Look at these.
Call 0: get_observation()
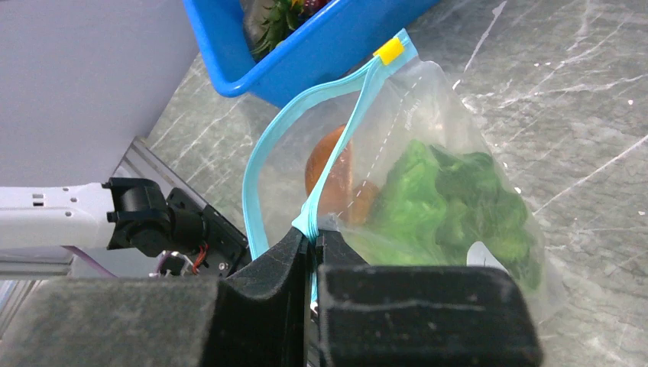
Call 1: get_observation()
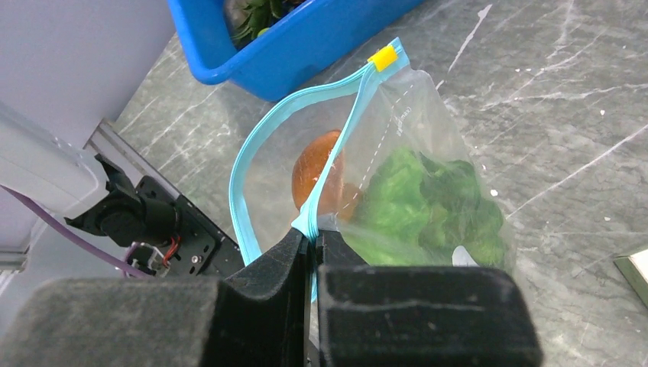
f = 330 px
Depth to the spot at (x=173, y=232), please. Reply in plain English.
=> The camera sees the spot at (x=173, y=232) at a depth of 470 millimeters.
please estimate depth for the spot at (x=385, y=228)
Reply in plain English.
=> The distance between the lens and the spot at (x=385, y=228) is 159 millimeters.
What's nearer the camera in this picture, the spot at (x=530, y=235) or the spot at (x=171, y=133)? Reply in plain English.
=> Comparing how far the spot at (x=530, y=235) and the spot at (x=171, y=133) are from the camera, the nearer is the spot at (x=530, y=235).
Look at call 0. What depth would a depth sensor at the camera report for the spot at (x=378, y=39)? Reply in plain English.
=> Measured from the camera, the spot at (x=378, y=39) is 443 millimeters away.
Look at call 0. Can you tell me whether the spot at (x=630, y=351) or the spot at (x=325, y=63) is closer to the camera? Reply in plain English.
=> Depth-wise, of the spot at (x=630, y=351) and the spot at (x=325, y=63), the nearer is the spot at (x=630, y=351).
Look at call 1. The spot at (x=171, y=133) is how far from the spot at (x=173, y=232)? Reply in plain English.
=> As the crow flies, the spot at (x=173, y=232) to the spot at (x=171, y=133) is 181 millimeters.
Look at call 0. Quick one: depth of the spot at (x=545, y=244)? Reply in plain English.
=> From the look of it, the spot at (x=545, y=244) is 314 millimeters from the camera.
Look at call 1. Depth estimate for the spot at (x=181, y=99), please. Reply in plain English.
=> The scene depth at the spot at (x=181, y=99) is 569 millimeters.
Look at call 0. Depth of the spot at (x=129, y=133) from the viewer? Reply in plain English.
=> In camera coordinates, the spot at (x=129, y=133) has a depth of 660 millimeters.
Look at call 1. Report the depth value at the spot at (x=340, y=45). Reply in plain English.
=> The scene depth at the spot at (x=340, y=45) is 434 millimeters.
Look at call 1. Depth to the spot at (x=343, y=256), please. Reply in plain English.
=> Measured from the camera, the spot at (x=343, y=256) is 93 millimeters away.
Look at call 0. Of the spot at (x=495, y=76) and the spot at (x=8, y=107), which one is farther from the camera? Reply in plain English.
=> Looking at the spot at (x=8, y=107) and the spot at (x=495, y=76), the one further back is the spot at (x=8, y=107).
